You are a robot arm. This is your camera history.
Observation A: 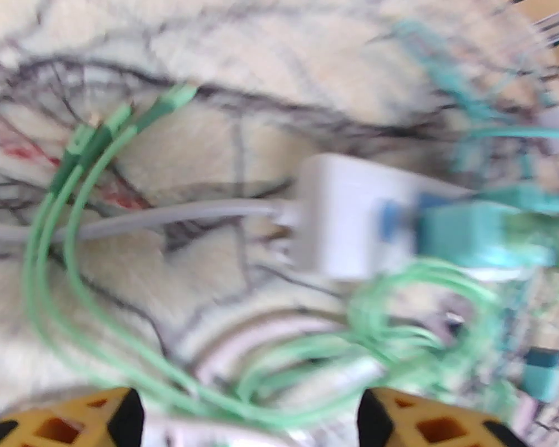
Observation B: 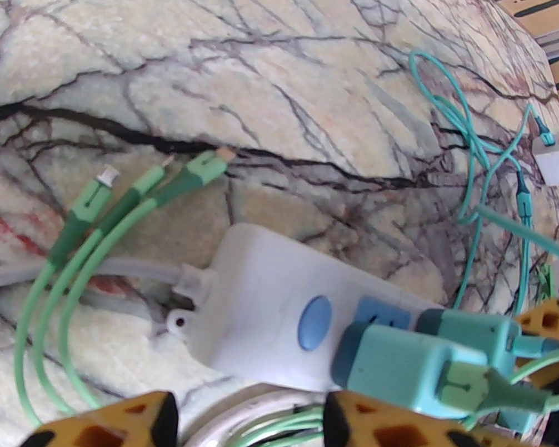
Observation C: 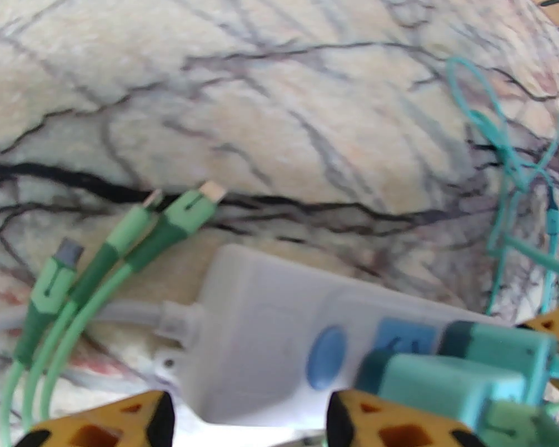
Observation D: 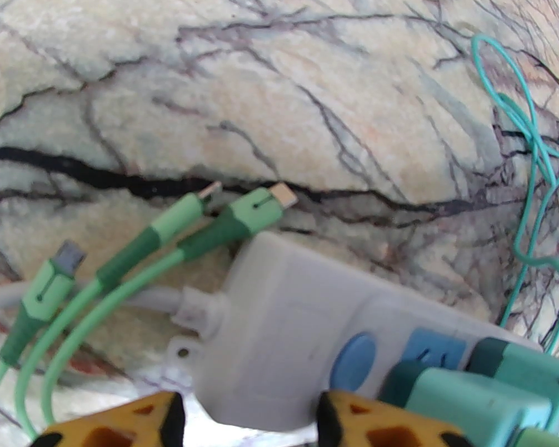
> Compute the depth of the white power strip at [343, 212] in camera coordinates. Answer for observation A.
Approximately 14.9 cm
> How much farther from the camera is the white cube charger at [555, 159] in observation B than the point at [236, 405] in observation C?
21.2 cm
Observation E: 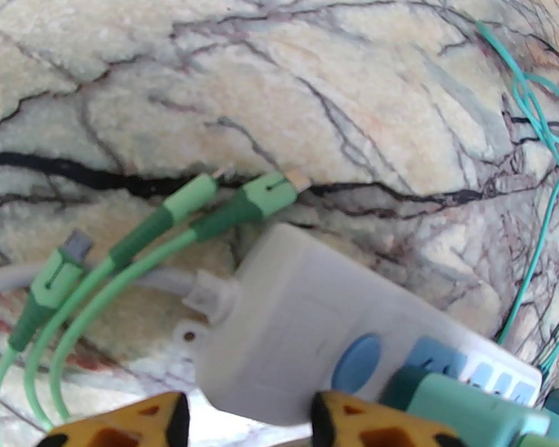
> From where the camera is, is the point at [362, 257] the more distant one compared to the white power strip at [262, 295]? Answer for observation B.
Yes
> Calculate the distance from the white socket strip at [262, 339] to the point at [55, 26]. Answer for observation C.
Approximately 11.8 cm
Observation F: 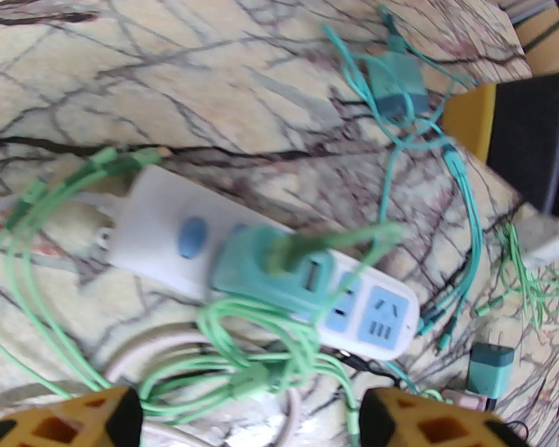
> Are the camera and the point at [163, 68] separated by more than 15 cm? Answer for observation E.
No
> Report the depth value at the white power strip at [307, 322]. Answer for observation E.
Approximately 8.8 cm
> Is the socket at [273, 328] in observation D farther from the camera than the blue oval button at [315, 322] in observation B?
No
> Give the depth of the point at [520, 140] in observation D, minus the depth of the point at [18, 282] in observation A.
6.0 cm
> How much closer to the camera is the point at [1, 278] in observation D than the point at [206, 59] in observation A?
8.0 cm
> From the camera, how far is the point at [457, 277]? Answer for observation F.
Approximately 29.3 cm
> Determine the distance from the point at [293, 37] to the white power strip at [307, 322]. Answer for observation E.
Approximately 8.8 cm
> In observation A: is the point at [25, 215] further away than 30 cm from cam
No
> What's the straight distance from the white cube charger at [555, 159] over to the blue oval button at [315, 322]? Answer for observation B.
Approximately 35.6 cm
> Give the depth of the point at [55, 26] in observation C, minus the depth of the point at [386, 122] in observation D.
-4.0 cm
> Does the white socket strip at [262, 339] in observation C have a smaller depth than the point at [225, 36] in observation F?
Yes
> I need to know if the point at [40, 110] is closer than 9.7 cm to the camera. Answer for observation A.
No
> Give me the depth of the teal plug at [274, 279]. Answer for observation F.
Approximately 14.2 cm
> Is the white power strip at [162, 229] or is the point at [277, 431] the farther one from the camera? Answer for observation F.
The point at [277, 431]
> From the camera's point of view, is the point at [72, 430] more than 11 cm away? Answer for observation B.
No
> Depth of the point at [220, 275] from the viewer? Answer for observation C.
Approximately 10.3 cm
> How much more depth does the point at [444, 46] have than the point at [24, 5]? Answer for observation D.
Approximately 7.0 cm
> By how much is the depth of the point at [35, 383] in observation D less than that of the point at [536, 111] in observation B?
26.1 cm
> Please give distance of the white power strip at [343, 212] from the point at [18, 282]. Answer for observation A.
Approximately 13.5 cm
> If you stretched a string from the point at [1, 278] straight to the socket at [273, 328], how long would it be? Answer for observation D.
Approximately 7.8 cm
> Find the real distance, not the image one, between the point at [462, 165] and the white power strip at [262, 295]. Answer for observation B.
Approximately 19.0 cm
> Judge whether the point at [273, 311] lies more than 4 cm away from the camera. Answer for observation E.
Yes
